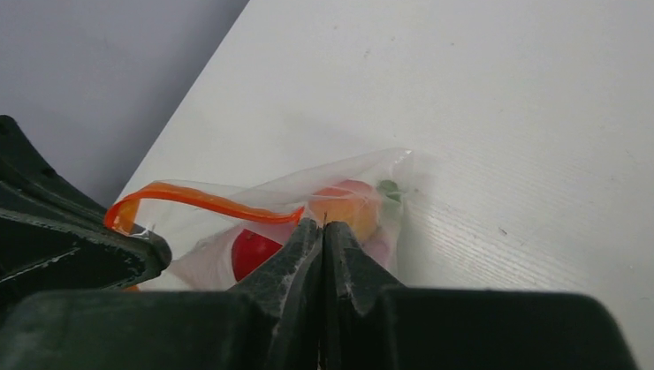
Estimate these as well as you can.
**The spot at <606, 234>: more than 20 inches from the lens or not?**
no

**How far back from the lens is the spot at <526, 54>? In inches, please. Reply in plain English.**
The depth is 15.3 inches.

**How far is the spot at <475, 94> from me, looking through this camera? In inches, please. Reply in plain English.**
Roughly 15.7 inches.

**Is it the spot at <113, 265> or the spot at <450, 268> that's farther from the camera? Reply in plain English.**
The spot at <450, 268> is the farther one.

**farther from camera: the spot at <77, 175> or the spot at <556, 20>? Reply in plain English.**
The spot at <77, 175> is the farther one.

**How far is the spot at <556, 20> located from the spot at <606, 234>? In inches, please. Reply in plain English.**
Around 8.9 inches.

